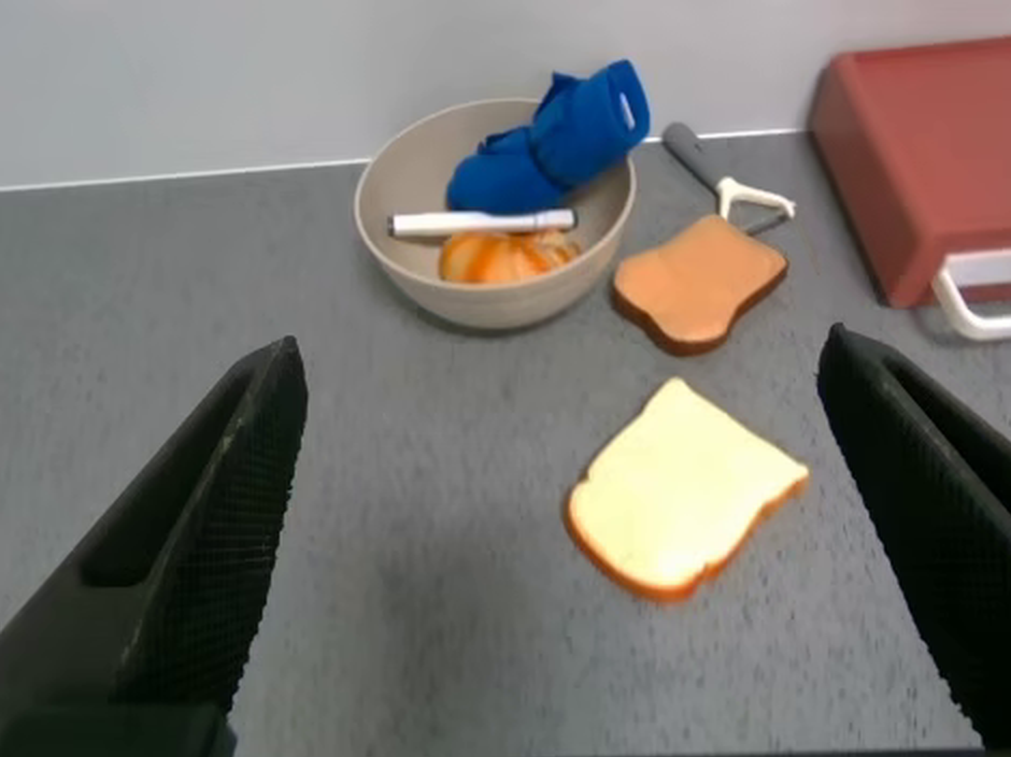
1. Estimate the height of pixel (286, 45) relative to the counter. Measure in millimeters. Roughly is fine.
Its height is 117 millimetres.
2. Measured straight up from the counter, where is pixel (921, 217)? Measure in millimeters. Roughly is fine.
It's 78 millimetres up.
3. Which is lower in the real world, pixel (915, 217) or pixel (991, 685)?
Pixel (915, 217) is lower.
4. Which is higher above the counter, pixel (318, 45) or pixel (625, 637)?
Pixel (318, 45) is higher.
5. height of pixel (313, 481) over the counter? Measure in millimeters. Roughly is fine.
Its height is 0 millimetres.
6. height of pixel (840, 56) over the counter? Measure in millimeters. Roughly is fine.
Its height is 76 millimetres.
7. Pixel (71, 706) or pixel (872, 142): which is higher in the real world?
It's pixel (71, 706).
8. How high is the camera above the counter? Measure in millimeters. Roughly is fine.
It's 423 millimetres up.
